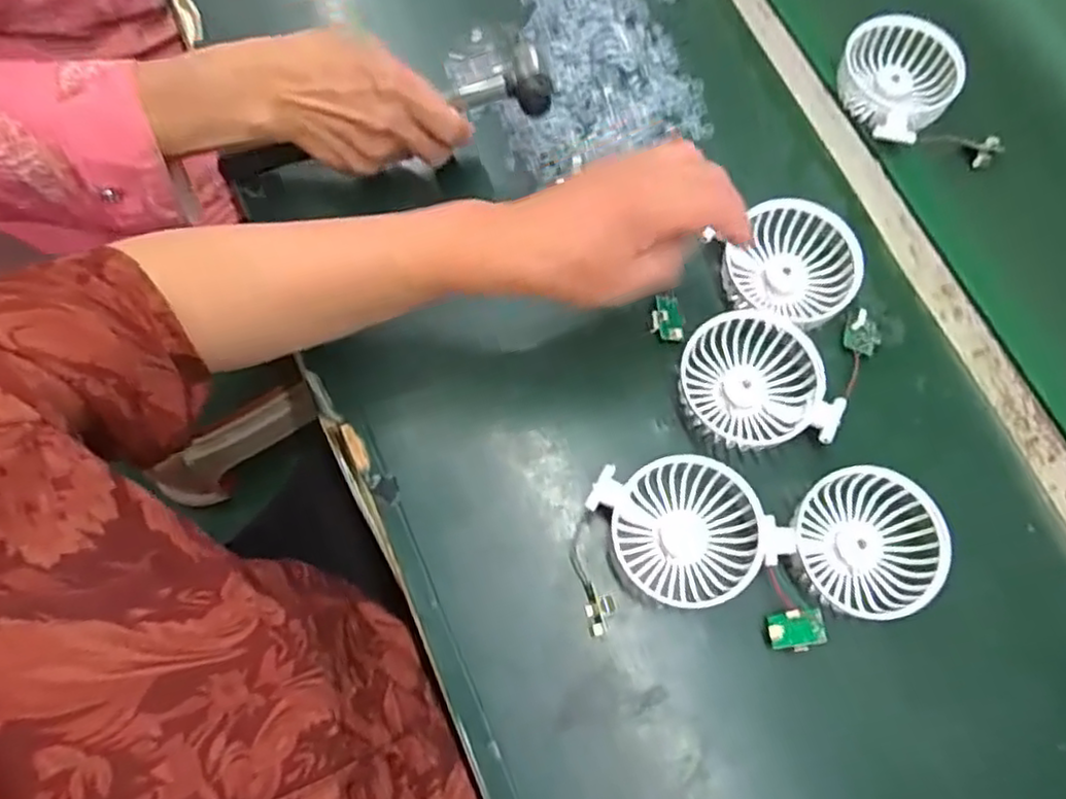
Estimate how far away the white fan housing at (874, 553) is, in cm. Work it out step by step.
Endpoints: (776, 543), (952, 543)
True span: about 10.9 cm
Span in the image = 952 - 776 = 176 px
Focal length: about 680 px
Distance = focal length * true span / span in the image = 680 * 10.9 / 176 = 42.1 cm
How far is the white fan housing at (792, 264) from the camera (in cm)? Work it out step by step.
Endpoints: (721, 264), (865, 264)
True span: about 9.8 cm
Span in the image = 865 - 721 = 144 px
Distance = focal length * true span / span in the image = 680 * 9.8 / 144 = 46.3 cm
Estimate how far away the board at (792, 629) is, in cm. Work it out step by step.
Endpoints: (764, 630), (826, 630)
True span: about 3.7 cm
Span in the image = 826 - 764 = 62 px
Distance = focal length * true span / span in the image = 680 * 3.7 / 62 = 40.6 cm
